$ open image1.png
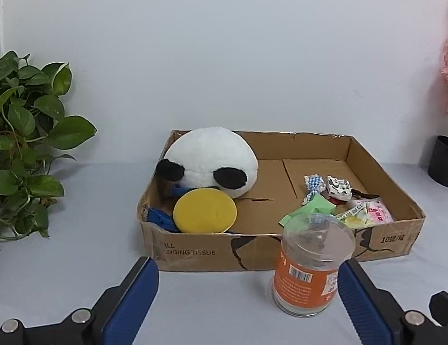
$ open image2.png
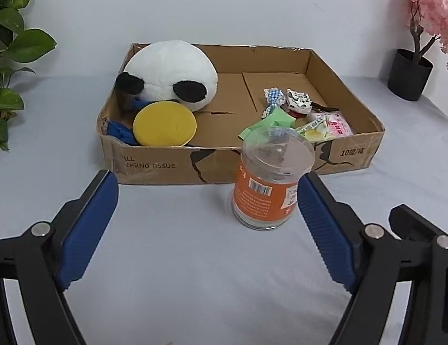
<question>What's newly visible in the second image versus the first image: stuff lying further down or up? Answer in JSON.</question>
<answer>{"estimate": "down"}</answer>
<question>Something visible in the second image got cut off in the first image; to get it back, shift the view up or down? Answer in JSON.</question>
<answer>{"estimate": "down"}</answer>
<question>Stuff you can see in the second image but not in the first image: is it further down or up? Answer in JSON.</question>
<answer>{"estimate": "down"}</answer>
